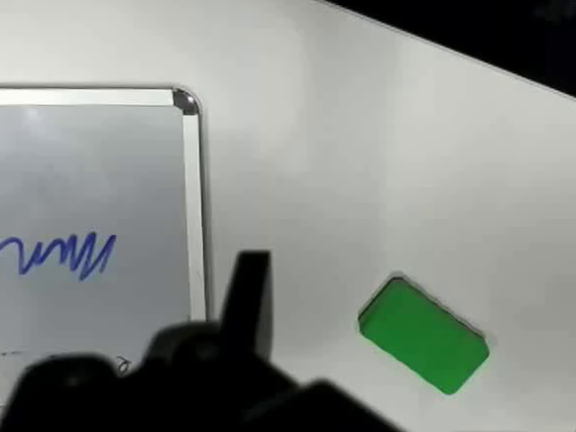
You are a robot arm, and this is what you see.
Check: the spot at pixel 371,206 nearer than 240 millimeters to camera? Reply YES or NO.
NO

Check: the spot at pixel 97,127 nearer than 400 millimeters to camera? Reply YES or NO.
NO

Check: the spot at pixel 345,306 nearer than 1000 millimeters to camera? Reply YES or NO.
YES

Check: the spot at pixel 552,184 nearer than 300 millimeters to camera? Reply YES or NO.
NO

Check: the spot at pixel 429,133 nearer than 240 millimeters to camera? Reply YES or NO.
NO

